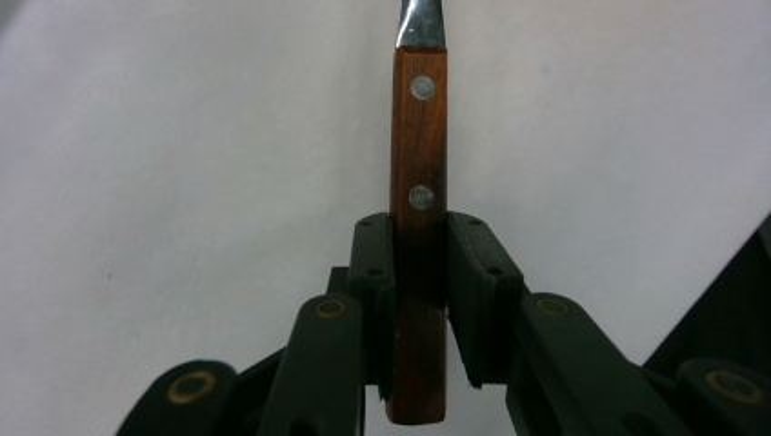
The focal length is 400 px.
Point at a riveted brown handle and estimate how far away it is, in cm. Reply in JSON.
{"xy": [419, 227], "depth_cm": 8.9}
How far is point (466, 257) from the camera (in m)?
0.08
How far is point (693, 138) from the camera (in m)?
0.13
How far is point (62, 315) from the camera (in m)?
0.12
